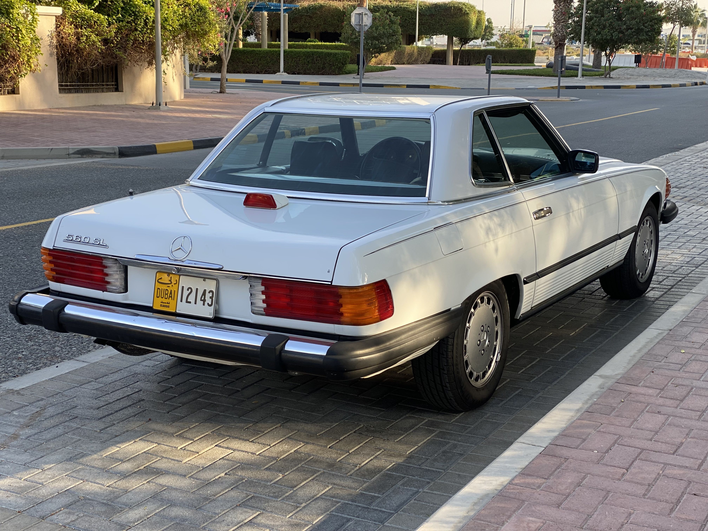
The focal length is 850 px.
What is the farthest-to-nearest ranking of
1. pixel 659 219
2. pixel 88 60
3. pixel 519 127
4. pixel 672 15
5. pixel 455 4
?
pixel 672 15
pixel 455 4
pixel 88 60
pixel 659 219
pixel 519 127

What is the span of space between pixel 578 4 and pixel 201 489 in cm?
5237

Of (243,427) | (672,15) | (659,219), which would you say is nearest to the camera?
(243,427)

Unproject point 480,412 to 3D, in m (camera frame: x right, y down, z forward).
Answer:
(0.63, 0.73, 4.21)

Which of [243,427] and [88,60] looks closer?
[243,427]

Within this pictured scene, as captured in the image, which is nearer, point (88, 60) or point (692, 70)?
point (88, 60)

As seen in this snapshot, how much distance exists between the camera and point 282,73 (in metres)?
45.9

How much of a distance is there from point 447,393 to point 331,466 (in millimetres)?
698

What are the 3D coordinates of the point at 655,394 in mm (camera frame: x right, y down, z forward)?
(1512, 648, 4266)

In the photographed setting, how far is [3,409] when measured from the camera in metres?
4.14

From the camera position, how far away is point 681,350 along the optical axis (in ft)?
16.2

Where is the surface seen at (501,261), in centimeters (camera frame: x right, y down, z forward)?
(71, -2, 410)

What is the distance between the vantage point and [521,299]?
4387 millimetres

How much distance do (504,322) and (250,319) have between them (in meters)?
1.38

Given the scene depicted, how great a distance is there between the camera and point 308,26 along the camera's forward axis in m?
61.0

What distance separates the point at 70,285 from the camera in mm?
3943

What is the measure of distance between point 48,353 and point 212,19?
21.4 metres

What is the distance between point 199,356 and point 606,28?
5055 centimetres

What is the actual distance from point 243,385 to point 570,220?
2.05 meters

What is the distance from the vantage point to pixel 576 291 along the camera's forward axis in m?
5.41

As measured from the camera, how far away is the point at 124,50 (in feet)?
76.3

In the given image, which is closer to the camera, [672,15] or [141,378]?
[141,378]

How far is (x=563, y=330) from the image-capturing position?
18.1ft
